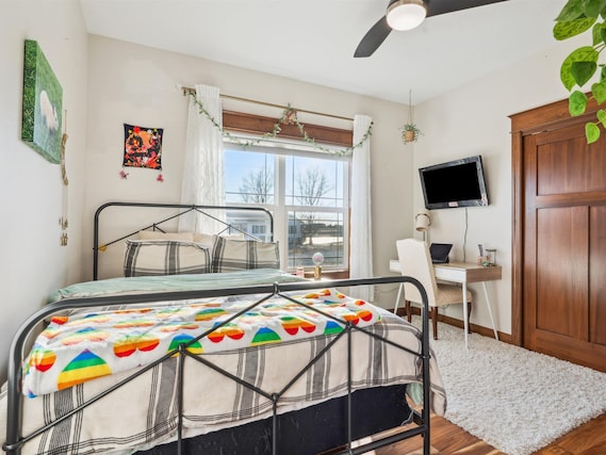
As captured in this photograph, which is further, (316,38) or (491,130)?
(491,130)

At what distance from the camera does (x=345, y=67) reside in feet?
10.9

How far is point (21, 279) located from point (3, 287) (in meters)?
0.21

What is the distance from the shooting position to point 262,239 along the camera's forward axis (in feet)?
11.6

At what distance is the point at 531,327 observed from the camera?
3062 mm

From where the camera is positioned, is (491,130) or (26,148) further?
(491,130)

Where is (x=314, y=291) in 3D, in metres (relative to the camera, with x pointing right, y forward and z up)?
(0.06, 1.79, -0.33)

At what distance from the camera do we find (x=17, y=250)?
1.34m

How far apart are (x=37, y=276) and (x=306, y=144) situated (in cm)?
265

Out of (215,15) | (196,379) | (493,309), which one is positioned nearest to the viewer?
(196,379)

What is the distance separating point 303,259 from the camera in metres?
3.80

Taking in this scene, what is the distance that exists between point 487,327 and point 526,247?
88 centimetres

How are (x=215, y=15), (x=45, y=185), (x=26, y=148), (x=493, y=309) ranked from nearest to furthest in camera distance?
(x=26, y=148) → (x=45, y=185) → (x=215, y=15) → (x=493, y=309)

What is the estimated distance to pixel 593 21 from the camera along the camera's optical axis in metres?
0.43

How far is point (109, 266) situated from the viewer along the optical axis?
279 centimetres

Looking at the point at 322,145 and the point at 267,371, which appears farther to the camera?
the point at 322,145

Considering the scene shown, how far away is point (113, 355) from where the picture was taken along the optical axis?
967 millimetres

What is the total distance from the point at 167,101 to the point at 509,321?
12.0ft

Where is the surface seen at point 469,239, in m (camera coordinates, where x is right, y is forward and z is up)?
(1.73, 3.64, -0.12)

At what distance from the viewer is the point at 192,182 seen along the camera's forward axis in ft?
10.1

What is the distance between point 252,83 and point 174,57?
72 centimetres

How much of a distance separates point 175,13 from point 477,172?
9.73 feet

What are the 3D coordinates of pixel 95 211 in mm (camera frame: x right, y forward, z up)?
(-1663, 2830, 128)
